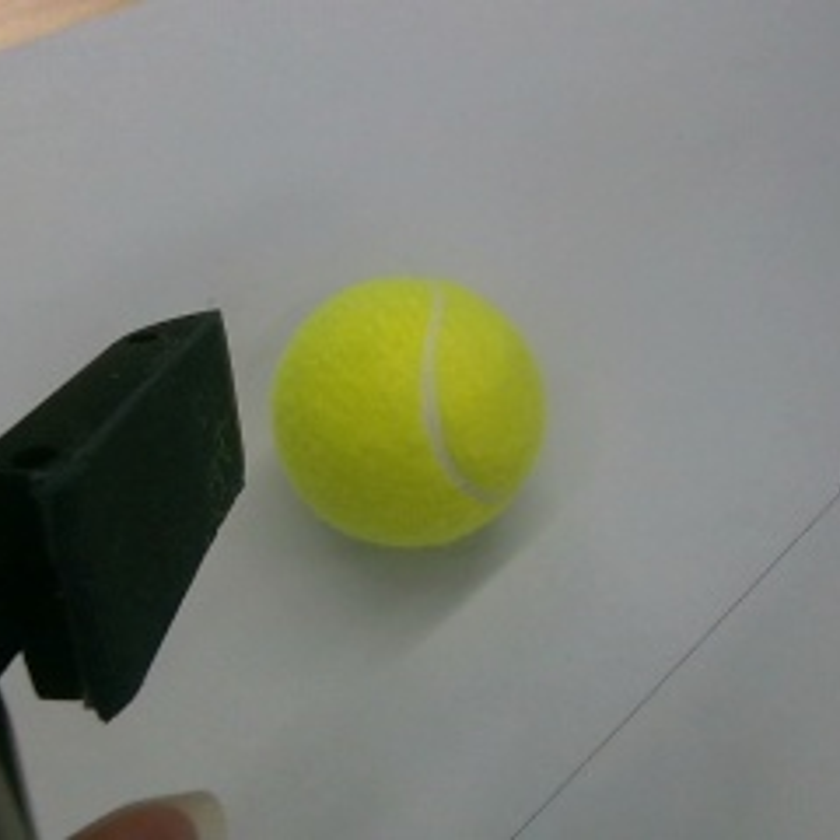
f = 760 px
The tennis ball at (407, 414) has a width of 6.2 centimetres.
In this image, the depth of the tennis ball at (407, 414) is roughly 15.9 centimetres.
